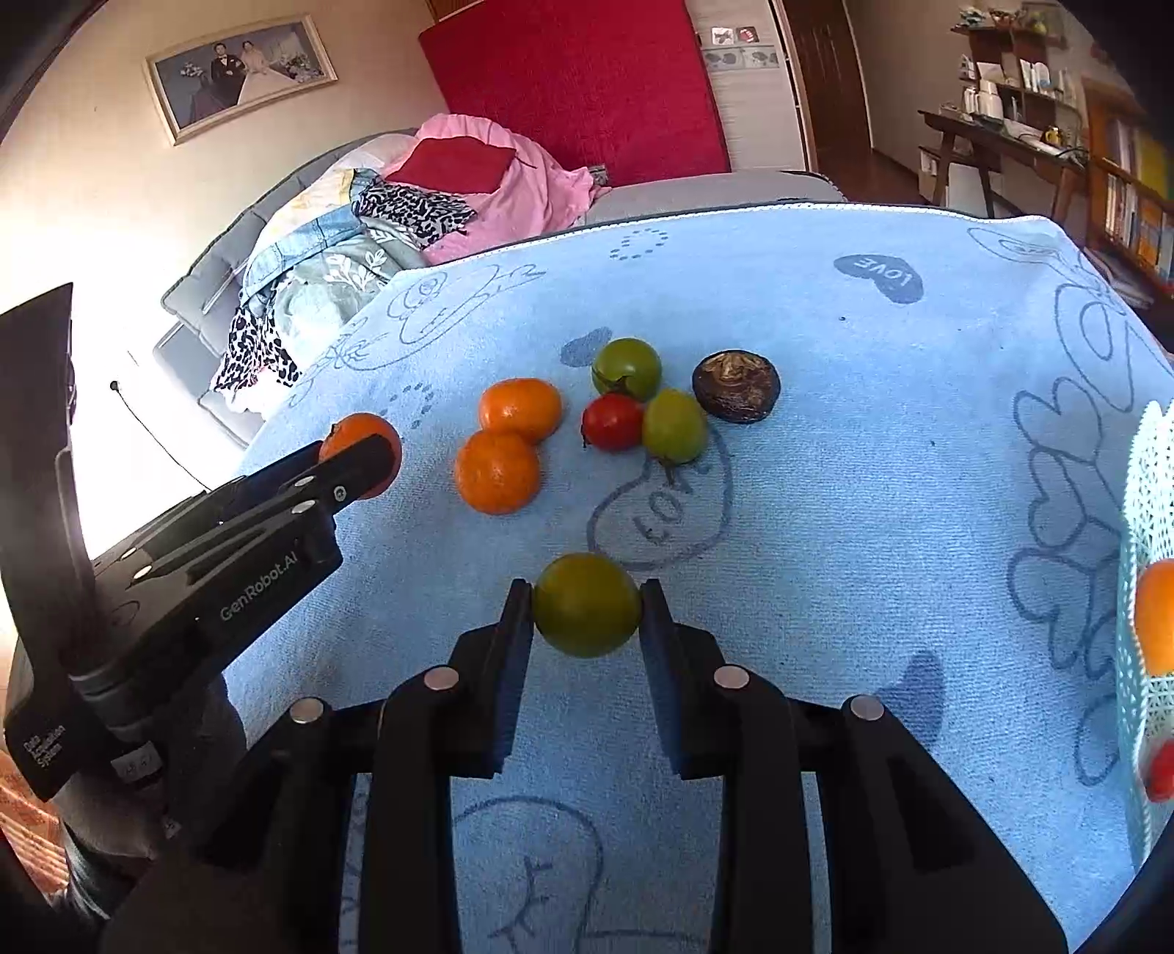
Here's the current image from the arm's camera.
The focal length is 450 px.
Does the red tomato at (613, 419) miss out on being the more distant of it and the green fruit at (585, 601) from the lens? no
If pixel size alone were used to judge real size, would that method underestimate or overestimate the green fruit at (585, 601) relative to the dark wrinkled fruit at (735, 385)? overestimate
